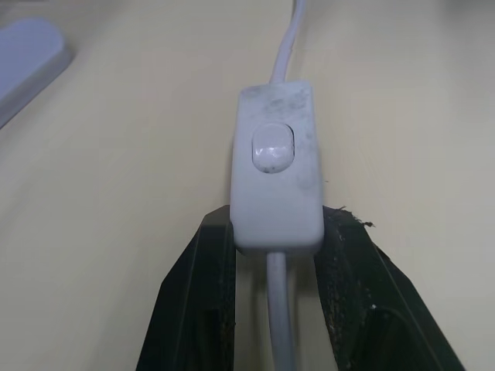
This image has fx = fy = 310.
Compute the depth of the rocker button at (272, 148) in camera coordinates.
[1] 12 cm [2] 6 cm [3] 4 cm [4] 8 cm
4
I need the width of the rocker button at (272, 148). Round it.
1 cm.
